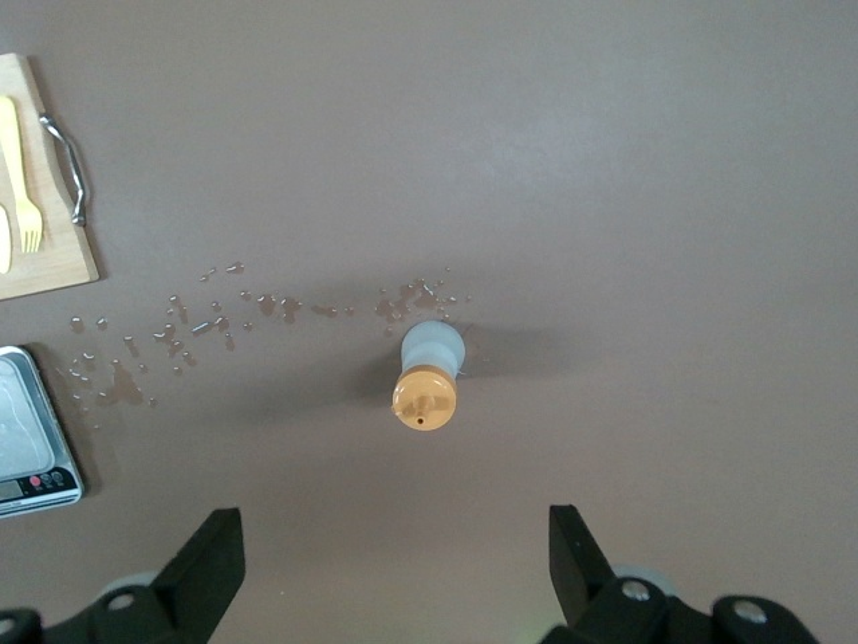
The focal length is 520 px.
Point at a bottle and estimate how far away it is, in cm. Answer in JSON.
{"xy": [433, 348], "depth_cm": 50.0}
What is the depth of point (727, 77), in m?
0.51
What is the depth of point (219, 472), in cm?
63.5
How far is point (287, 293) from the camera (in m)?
0.58
